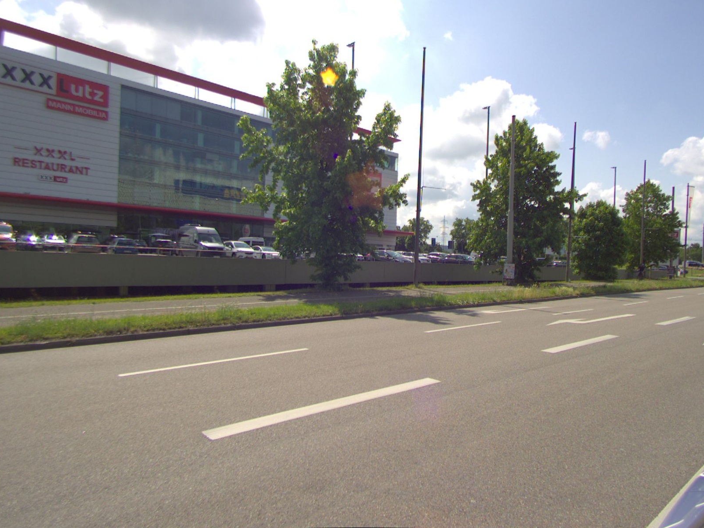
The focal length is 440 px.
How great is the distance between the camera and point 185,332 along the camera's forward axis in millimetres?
9084

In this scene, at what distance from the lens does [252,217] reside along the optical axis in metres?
73.2

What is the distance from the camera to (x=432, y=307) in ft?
45.5

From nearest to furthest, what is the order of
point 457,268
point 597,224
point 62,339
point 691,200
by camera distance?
point 62,339
point 457,268
point 597,224
point 691,200

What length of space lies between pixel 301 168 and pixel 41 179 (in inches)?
2238

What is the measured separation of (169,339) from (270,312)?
270 centimetres

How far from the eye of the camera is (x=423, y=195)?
2123 cm

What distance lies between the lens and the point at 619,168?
2184 inches

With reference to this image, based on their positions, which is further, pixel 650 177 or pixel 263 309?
pixel 650 177

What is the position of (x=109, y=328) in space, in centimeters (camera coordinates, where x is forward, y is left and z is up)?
(844, 459, -119)

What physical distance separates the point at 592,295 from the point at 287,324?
17.0 m

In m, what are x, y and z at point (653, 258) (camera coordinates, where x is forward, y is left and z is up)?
(43.77, -30.77, 0.55)

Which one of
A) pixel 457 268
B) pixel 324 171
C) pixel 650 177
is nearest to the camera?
pixel 324 171

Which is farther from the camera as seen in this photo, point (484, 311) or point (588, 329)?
point (484, 311)

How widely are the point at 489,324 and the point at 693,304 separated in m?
11.3

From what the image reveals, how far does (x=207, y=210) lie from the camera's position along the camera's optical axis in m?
74.2

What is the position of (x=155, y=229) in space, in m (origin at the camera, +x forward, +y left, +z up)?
(62.05, 27.58, 4.69)

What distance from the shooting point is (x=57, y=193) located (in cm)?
6071

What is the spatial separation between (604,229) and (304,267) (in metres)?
28.6

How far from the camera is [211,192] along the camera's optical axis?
74737 mm

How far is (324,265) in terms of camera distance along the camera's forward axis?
1883cm

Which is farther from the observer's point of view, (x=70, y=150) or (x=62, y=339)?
(x=70, y=150)

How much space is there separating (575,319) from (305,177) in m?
11.2
